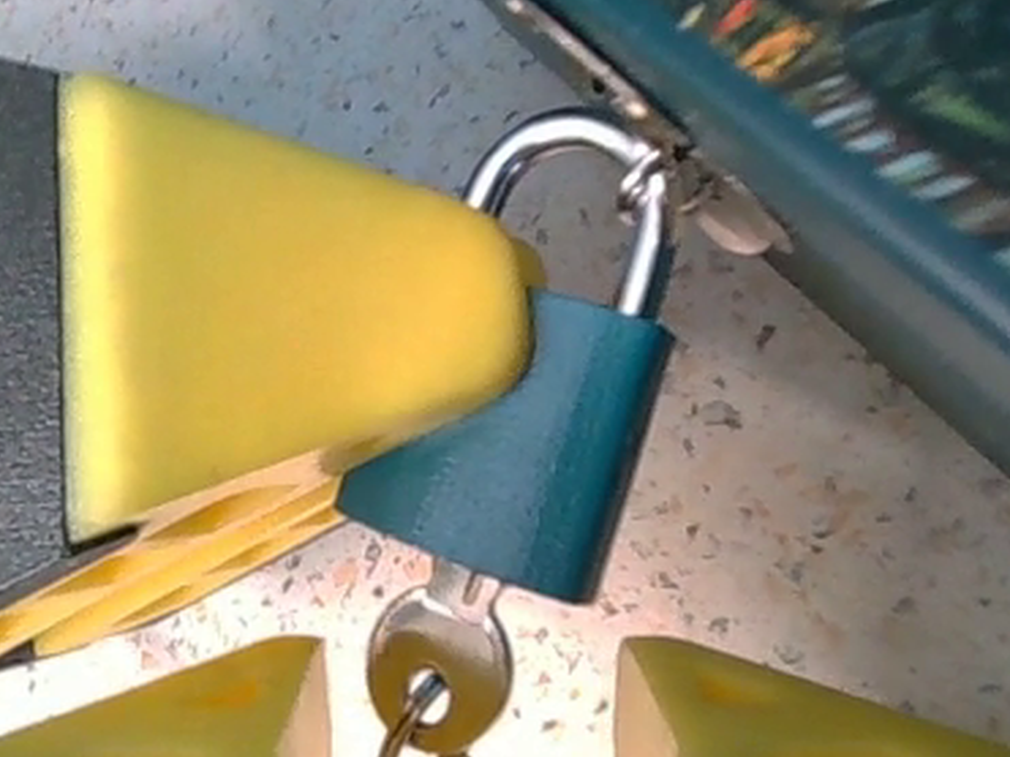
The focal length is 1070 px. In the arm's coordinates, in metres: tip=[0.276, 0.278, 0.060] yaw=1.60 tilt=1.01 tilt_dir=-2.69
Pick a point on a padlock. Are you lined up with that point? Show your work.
Padlock: at (521, 447)
Where the gripper would land, going straight down: (471, 690)
Gap right in the image ≈ 0.012 m
Gap up in the image ≈ 0.018 m
Image right, in the arm's axes = (cos(yaw), sin(yaw)) = (cos(1.60), sin(1.60)) = (-0.029, 1.000)
Image up, in the arm's axes = (-sin(yaw), cos(yaw)) = (-1.000, -0.029)
Move = gap right * image right + gap up * image up = 0.012 * (-0.029, 1.000) + 0.018 * (-1.000, -0.029) = (-0.018, 0.011) m
Goal = tip + move = (0.276, 0.278) + (-0.018, 0.011) = (0.258, 0.289) m
Distance to move = sqrt((-0.018)^2 + 0.011^2) = 0.021 m
Lined up (within 0.02 m)? 0.021 >= 0.02, so no
